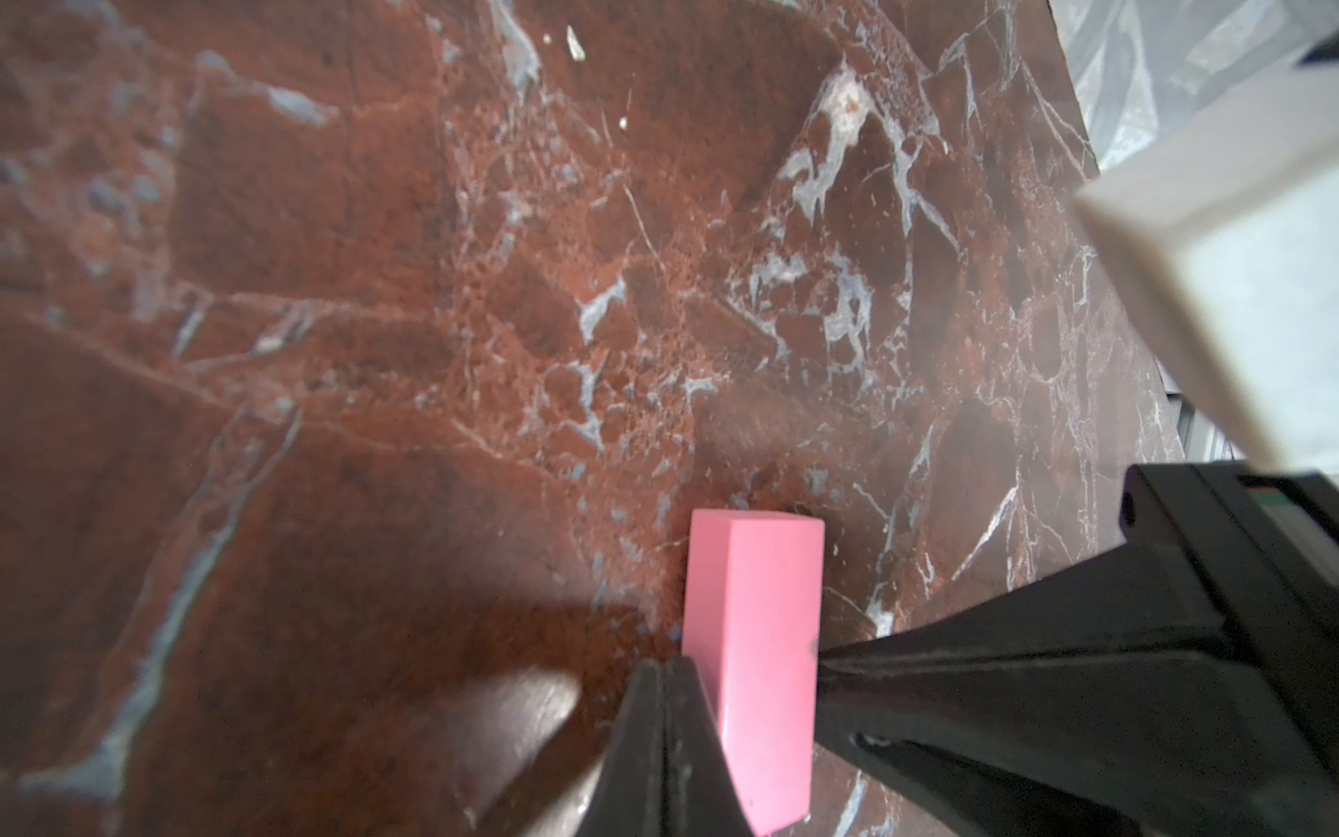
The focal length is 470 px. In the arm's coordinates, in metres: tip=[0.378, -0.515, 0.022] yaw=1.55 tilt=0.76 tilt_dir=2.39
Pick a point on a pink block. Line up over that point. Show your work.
Pink block: pixel (752, 653)
Where the gripper would land: (651, 671)
Error right in the picture ≈ 0.015 m
Error up in the picture ≈ 0.005 m
Picture right, in the arm's axes = (cos(yaw), sin(yaw)) = (cos(1.55), sin(1.55)) = (0.021, 1.000)
Picture up, in the arm's axes = (-sin(yaw), cos(yaw)) = (-1.000, 0.021)
Move = error right * picture right + error up * picture up = 0.015 * (0.021, 1.000) + 0.005 * (-1.000, 0.021) = (-0.005, 0.015) m
New position = tip + move = (0.378, -0.515) + (-0.005, 0.015) = (0.373, -0.500) m
Length of the move = sqrt((-0.005)^2 + 0.015^2) = 0.016 m
Lined up before the move (within 0.02 m)? 0.016 < 0.02, so yes
